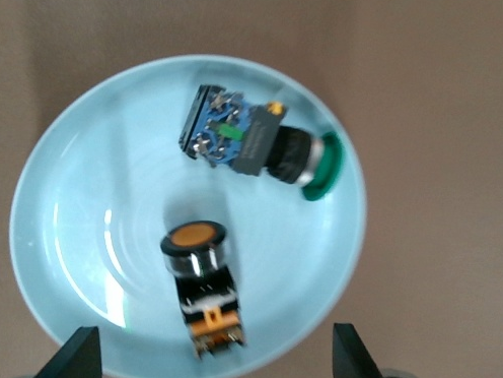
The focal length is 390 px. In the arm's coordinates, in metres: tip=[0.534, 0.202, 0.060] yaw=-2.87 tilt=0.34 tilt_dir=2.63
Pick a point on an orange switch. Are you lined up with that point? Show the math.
Orange switch: at (198, 288)
Going straight down, the gripper lands at: (204, 282)
Gap right in the image ~ -0.003 m
Gap up in the image ~ -0.003 m
Image right, in the arm's axes = (cos(yaw), sin(yaw)) = (cos(-2.87), sin(-2.87)) = (-0.963, -0.268)
Image up, in the arm's axes = (-sin(yaw), cos(yaw)) = (0.268, -0.963)
Move = gap right * image right + gap up * image up = -0.003 * (-0.963, -0.268) + (-0.003) * (0.268, -0.963) = (0.002, 0.004) m
New position = tip + move = (0.534, 0.202) + (0.002, 0.004) = (0.536, 0.206) m
Length of the move = sqrt(0.002**2 + 0.004**2) = 0.004 m
Lined up (within 0.02 m)? 0.004 < 0.02, so yes
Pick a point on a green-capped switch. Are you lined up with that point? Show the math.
Green-capped switch: at (261, 143)
Going straight down, the gripper lands at: (204, 282)
Gap right in the image ~ 0.030 m
Gap up in the image ~ 0.071 m
Image right, in the arm's axes = (cos(yaw), sin(yaw)) = (cos(-2.87), sin(-2.87)) = (-0.963, -0.268)
Image up, in the arm's axes = (-sin(yaw), cos(yaw)) = (0.268, -0.963)
Move = gap right * image right + gap up * image up = 0.030 * (-0.963, -0.268) + 0.071 * (0.268, -0.963) = (-0.010, -0.076) m
New position = tip + move = (0.534, 0.202) + (-0.010, -0.076) = (0.524, 0.126) m
Length of the move = sqrt((-0.010)**2 + (-0.076)**2) = 0.077 m
Lined up (within 0.02 m)? 0.077 >= 0.02, so no
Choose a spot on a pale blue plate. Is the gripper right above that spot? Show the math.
Pale blue plate: at (68, 211)
Going straight down, the gripper lands at: (204, 282)
Gap right in the image ~ -0.064 m
Gap up in the image ~ 0.035 m
Image right, in the arm's axes = (cos(yaw), sin(yaw)) = (cos(-2.87), sin(-2.87)) = (-0.963, -0.268)
Image up, in the arm's axes = (-sin(yaw), cos(yaw)) = (0.268, -0.963)
Move = gap right * image right + gap up * image up = -0.064 * (-0.963, -0.268) + 0.035 * (0.268, -0.963) = (0.071, -0.017) m
New position = tip + move = (0.534, 0.202) + (0.071, -0.017) = (0.605, 0.185) m
Length of the move = sqrt(0.071**2 + (-0.017)**2) = 0.073 m
Lined up (within 0.02 m)? 0.073 >= 0.02, so no
